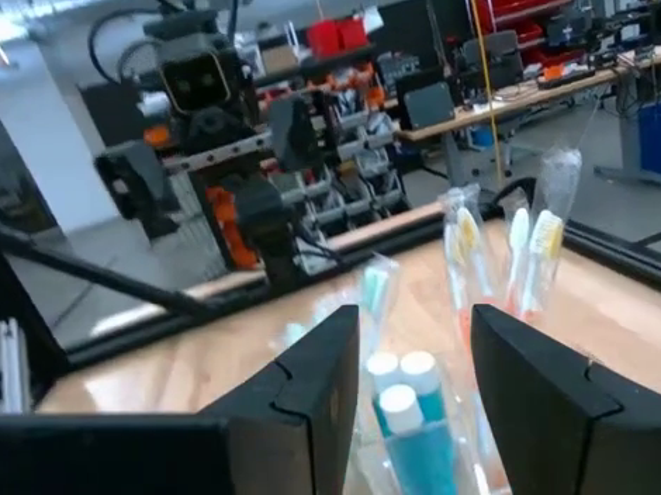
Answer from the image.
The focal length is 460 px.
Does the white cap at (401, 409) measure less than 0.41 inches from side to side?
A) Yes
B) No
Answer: B) No
